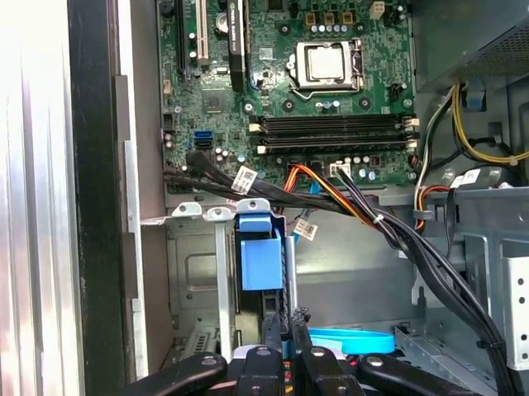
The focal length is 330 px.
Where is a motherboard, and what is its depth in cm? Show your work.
Position in the image: (276, 84)
Edge pixels: (161, 93), (413, 93)
Apparent span = 413 - 161 = 252 px
Real span ≈ 24.7 cm
Distance = focal length × real span / apparent span = 330 × 24.7 / 252 = 32.3 cm
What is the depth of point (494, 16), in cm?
22.7
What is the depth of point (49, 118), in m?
0.317
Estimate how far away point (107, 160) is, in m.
0.150
